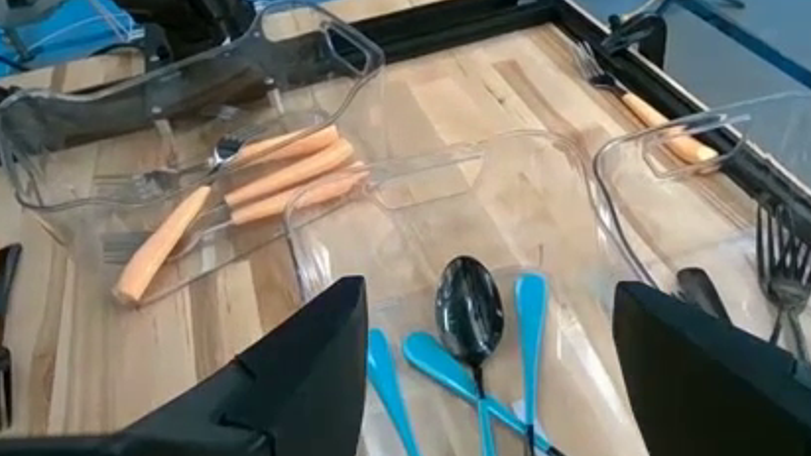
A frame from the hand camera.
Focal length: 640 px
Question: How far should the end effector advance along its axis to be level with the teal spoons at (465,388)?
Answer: Estimated 20.9 cm.

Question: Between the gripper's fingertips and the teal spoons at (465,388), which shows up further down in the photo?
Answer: In the photo, the teal spoons at (465,388) appears further down.

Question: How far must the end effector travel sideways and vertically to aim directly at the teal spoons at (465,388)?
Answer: Roughly 0.1 cm left and 17.9 cm down.

